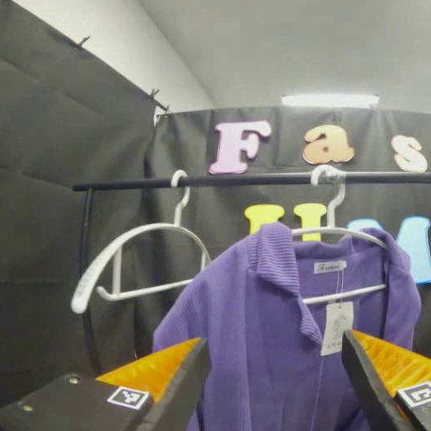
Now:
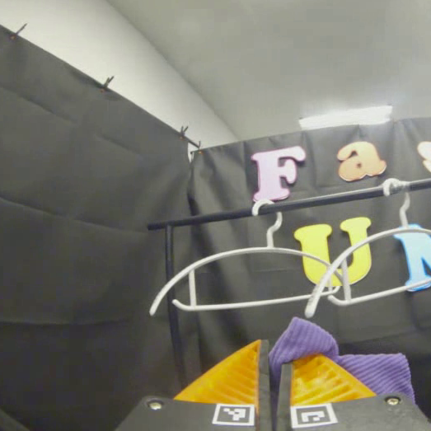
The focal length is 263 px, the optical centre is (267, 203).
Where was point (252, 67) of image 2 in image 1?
[241, 38]
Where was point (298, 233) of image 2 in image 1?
[249, 211]
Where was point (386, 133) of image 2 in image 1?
[362, 120]
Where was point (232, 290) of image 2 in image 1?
[173, 264]
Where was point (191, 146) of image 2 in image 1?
[159, 109]
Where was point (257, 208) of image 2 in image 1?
[176, 180]
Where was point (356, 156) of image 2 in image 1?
[324, 140]
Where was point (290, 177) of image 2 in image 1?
[251, 152]
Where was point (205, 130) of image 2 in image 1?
[178, 95]
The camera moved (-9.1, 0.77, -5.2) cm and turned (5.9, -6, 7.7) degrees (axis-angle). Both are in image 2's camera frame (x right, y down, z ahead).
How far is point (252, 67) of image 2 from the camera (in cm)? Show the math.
Same point in image 1: (241, 38)
Lens distortion: too large to triangulate
Depth by eye ≈ 213.4 cm
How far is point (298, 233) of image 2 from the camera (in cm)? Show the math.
Same point in image 1: (249, 211)
Lens distortion: too large to triangulate
Depth by eye ≈ 114.8 cm
